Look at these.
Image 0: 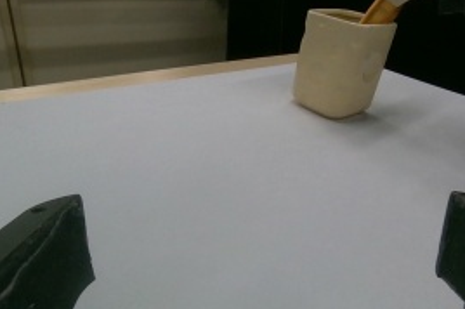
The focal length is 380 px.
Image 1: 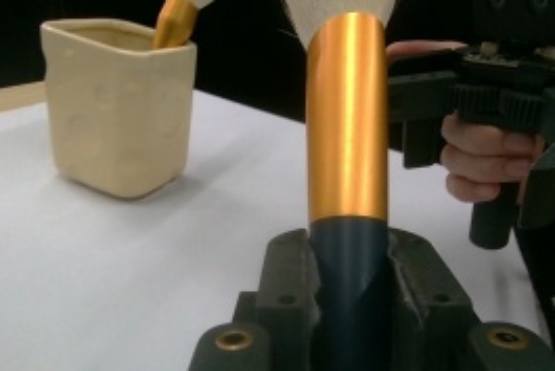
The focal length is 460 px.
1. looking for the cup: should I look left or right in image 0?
Right.
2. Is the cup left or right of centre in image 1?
Left.
